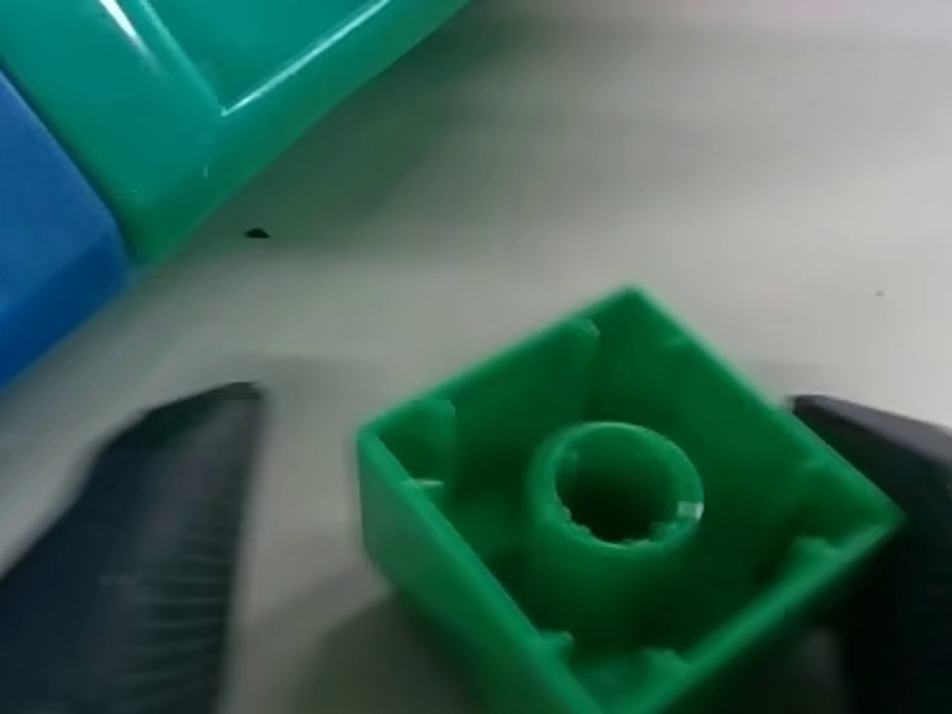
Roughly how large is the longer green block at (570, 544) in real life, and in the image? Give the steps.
Actual span: about 3.6 cm
Opposite edges: (443, 648), (757, 392)
Apparent span = sqrt((757 - 443)^2 + (648 - 392)^2) = 405 px
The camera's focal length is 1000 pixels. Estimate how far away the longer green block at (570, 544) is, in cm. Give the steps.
Depth = focal length * actual span / apparent span = 1000 * 3.6 / 405 = 8.9 cm
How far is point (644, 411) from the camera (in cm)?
9.9
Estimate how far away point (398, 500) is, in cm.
8.4
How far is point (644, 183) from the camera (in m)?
0.140
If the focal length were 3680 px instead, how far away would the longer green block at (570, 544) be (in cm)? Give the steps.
Depth = focal length * actual span / apparent span = 3680 * 3.6 / 405 = 32.7 cm
